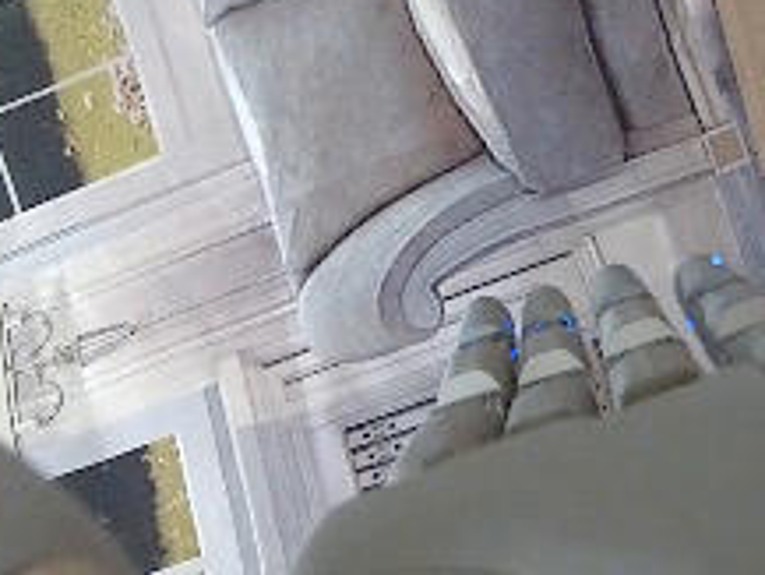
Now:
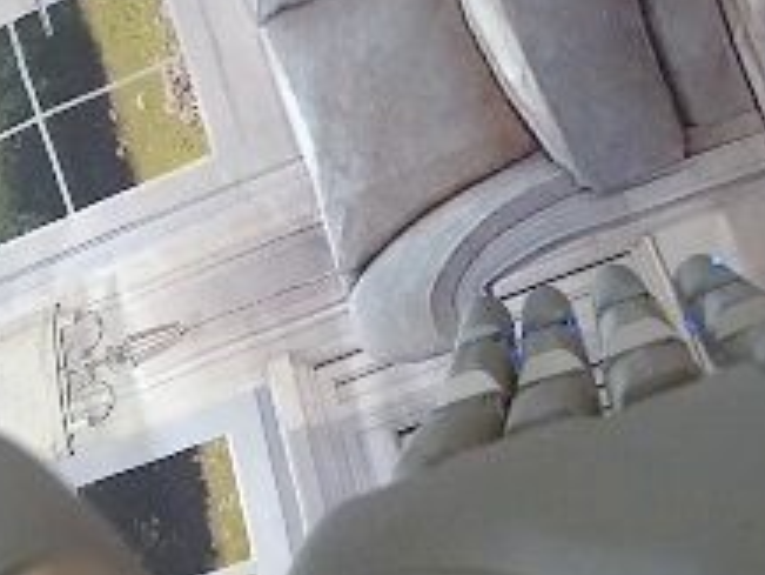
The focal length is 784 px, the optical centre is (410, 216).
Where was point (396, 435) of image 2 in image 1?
[345, 431]
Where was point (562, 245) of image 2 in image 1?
[507, 244]
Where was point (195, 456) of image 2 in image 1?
[144, 456]
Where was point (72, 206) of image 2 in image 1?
[19, 206]
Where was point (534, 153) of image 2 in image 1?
[479, 155]
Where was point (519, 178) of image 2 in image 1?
[466, 178]
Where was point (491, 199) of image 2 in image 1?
[438, 199]
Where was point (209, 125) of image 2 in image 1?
[158, 125]
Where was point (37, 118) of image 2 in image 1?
out of view
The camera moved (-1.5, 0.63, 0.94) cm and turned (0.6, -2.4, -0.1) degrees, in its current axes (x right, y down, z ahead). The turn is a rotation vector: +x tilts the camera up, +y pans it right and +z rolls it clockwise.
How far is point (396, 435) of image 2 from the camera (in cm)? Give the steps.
Same point in image 1: (345, 431)
Lens distortion: small, but non-square pixels can throw off triangulation
Depth: about 55.9 cm
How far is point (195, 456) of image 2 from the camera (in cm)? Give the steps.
Same point in image 1: (144, 456)
Lens distortion: small, but non-square pixels can throw off triangulation
Depth: about 59.1 cm
